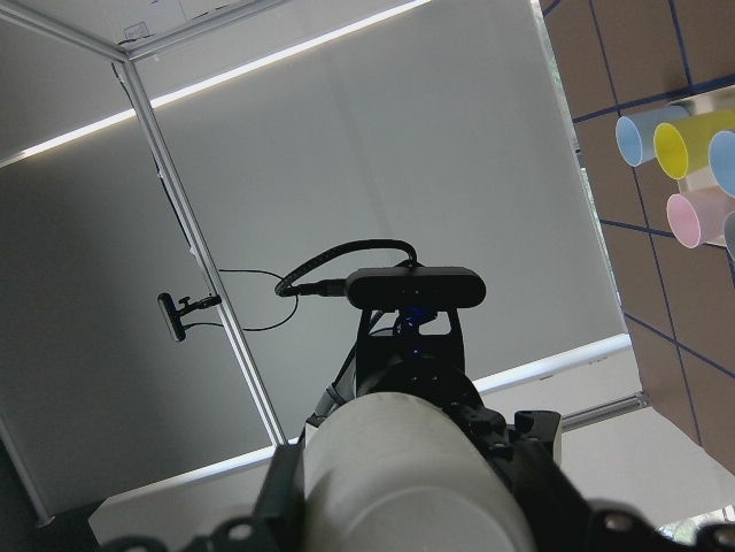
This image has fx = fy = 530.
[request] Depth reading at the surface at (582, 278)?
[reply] 8.1 feet.
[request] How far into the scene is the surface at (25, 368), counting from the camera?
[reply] 8.6 feet.
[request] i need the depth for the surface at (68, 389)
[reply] 8.7 feet.
